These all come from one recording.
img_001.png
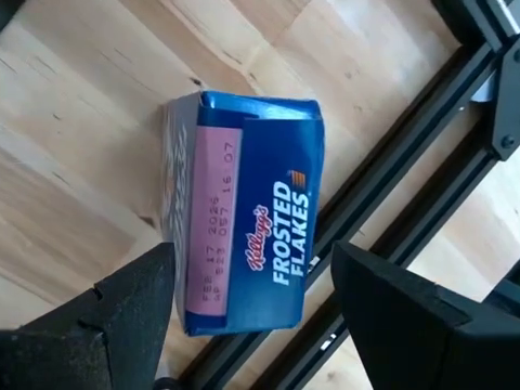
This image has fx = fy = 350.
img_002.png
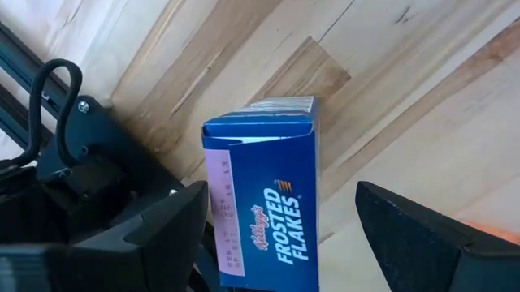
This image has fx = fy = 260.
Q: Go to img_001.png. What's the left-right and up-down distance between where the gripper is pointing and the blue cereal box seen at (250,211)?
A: Move the gripper 0.1 inches left and 0.7 inches up.
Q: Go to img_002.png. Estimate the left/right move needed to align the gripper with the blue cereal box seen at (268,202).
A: Looks like 0.3 inches left.
